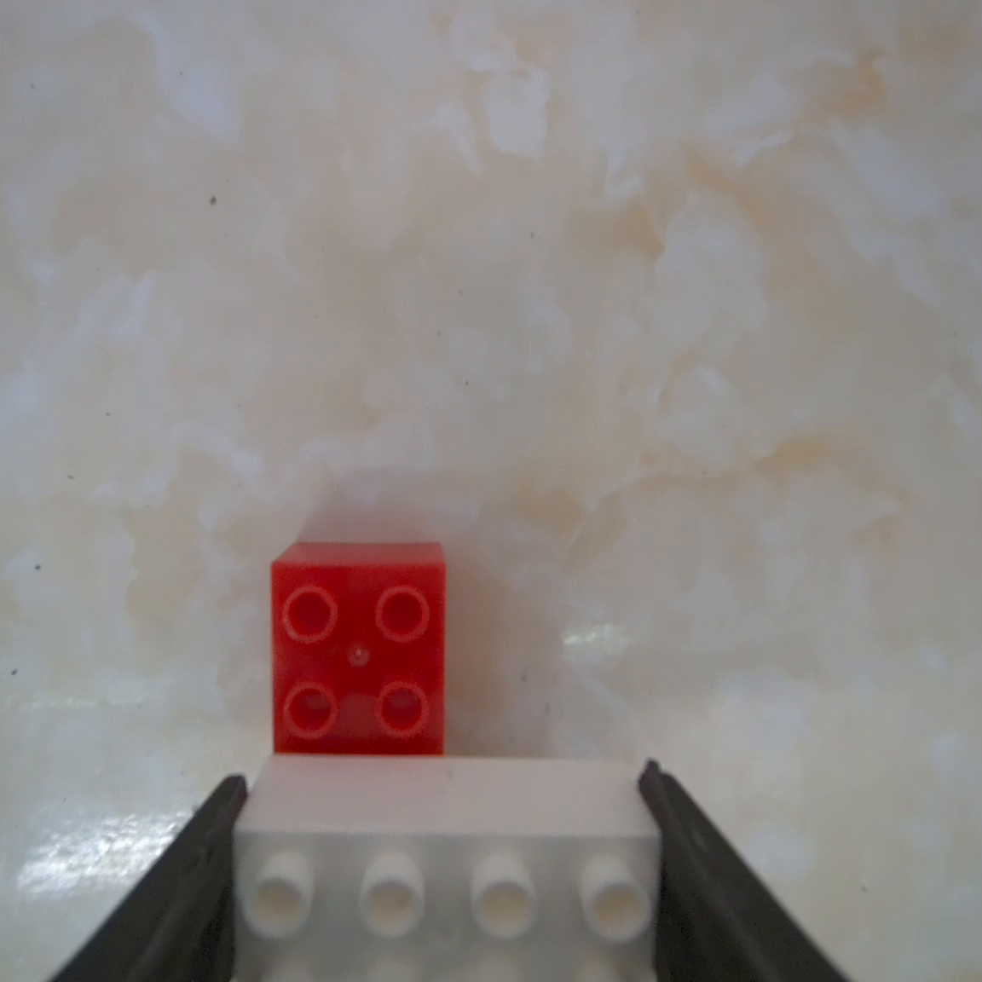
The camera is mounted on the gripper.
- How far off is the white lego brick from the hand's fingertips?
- My estimate: 2.2 centimetres.
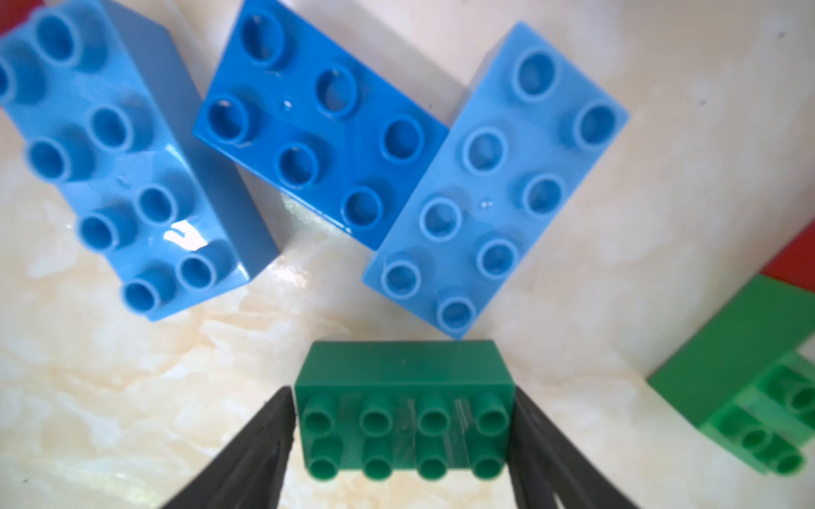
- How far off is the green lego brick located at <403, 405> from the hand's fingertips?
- My estimate: 1.8 centimetres.
